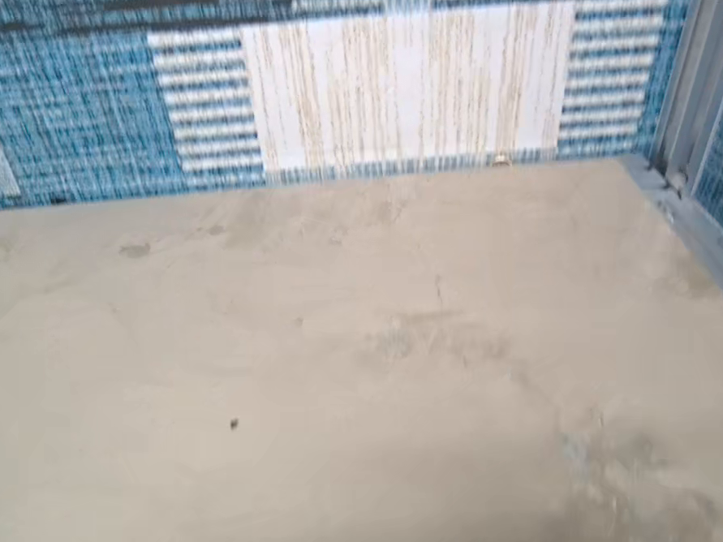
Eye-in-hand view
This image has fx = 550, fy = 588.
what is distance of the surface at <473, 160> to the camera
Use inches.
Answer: 18.6
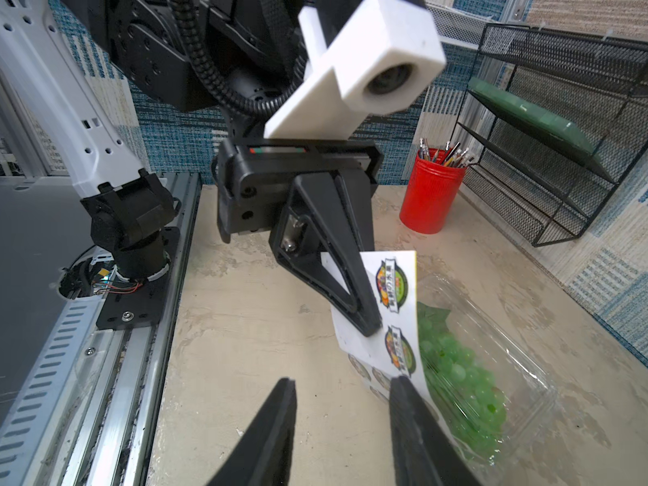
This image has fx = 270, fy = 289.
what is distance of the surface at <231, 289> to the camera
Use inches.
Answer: 17.8
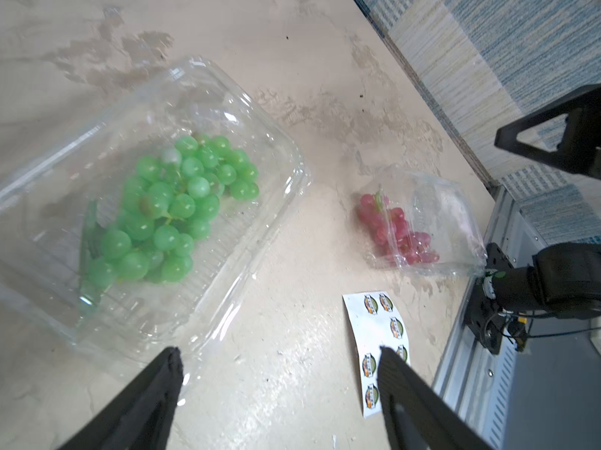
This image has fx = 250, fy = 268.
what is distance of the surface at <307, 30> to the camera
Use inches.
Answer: 17.0
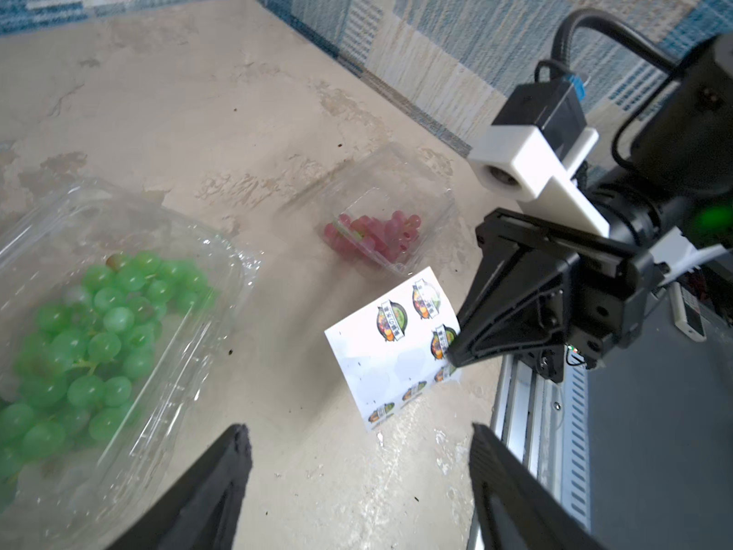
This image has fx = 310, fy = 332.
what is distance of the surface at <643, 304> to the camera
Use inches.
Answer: 7.5
